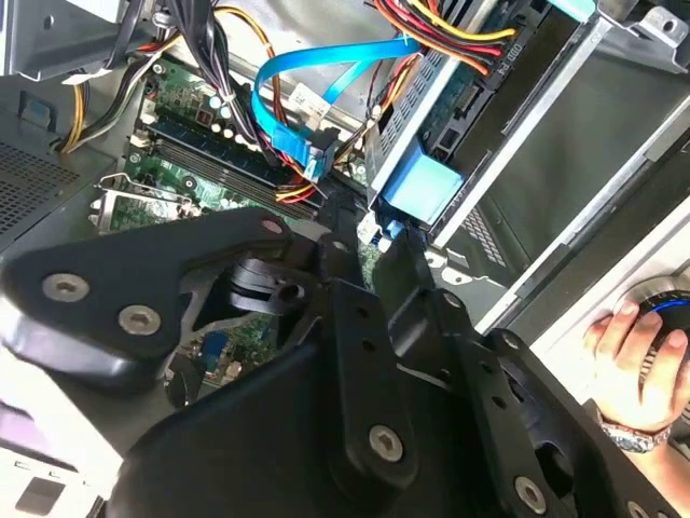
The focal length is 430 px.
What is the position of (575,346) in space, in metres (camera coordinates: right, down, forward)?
(0.244, 0.094, 0.445)

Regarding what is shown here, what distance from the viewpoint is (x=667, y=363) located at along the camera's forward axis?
35.6 centimetres

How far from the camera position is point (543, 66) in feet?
0.524

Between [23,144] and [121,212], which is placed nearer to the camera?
[23,144]

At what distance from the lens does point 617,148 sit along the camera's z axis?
0.203 m

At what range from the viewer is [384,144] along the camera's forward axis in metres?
0.216

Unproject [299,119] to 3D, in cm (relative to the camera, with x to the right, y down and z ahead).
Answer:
(-2.7, -8.6, 26.7)

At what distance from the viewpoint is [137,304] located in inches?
2.75

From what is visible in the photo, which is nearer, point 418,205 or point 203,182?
point 418,205

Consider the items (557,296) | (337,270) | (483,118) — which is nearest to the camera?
(337,270)

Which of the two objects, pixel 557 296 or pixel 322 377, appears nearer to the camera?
pixel 322 377

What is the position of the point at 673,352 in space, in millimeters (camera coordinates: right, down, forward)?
(276, 80, 353)

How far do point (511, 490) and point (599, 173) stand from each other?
19.4cm

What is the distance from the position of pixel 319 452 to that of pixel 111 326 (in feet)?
0.121

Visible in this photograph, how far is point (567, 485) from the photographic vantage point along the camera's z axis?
0.285 ft

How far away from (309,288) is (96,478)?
0.196 feet

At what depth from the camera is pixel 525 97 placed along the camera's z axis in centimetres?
16.6

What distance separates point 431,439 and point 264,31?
293 millimetres

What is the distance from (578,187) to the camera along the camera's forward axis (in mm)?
223

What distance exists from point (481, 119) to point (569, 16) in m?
0.044

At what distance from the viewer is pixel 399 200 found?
0.614 ft

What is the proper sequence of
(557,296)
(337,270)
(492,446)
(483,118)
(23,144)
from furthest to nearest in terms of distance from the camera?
(23,144) > (557,296) > (483,118) > (337,270) > (492,446)

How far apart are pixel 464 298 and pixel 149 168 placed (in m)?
0.256
